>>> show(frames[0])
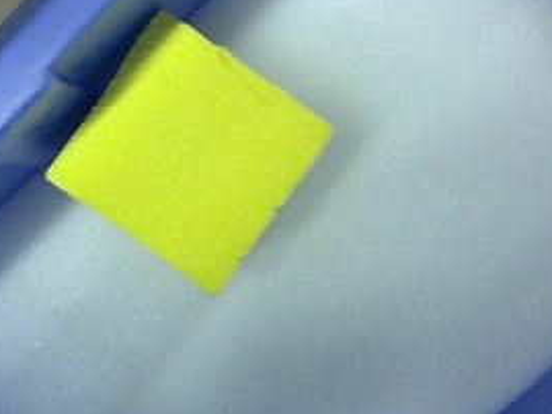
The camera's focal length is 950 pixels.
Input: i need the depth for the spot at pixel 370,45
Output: 313 mm
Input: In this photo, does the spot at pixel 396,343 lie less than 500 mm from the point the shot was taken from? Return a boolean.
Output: true
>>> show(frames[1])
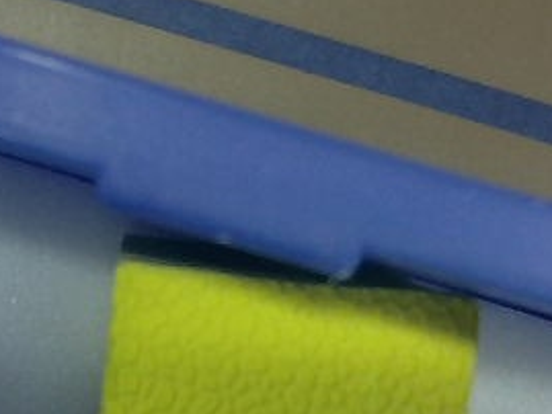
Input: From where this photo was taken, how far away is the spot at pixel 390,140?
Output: 253 mm
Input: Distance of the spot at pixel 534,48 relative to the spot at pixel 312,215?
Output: 166 mm
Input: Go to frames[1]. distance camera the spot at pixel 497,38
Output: 257 mm
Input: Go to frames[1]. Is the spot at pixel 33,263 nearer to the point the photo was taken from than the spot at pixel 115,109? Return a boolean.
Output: false
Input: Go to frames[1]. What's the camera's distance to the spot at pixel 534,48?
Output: 259 mm
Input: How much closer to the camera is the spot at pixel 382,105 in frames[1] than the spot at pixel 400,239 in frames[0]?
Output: 73 mm
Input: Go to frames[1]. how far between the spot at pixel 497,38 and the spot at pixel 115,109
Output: 171 mm
